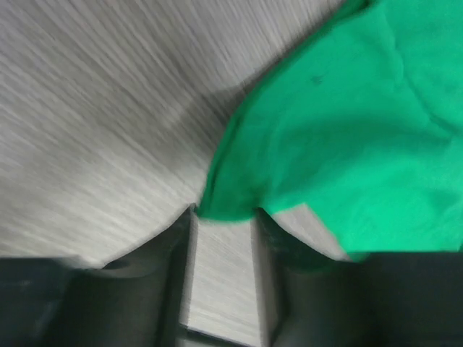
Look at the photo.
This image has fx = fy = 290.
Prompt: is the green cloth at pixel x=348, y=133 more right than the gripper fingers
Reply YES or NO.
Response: YES.

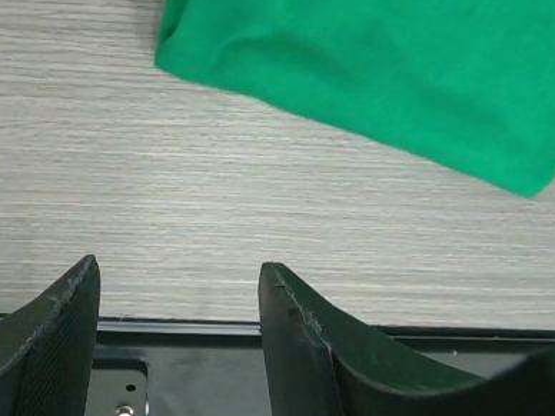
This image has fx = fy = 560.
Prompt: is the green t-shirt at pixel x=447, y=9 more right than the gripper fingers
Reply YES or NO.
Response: YES.

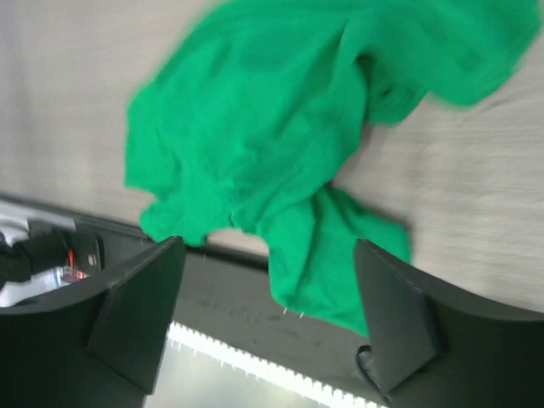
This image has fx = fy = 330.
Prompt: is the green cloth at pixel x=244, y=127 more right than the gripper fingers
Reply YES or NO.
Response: NO.

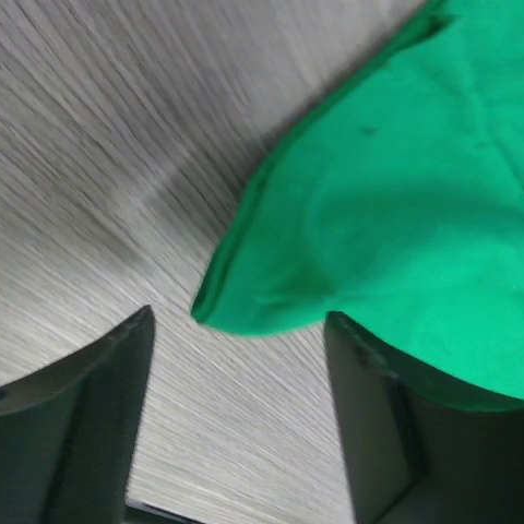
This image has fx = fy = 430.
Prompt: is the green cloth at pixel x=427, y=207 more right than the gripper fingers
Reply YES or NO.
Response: YES.

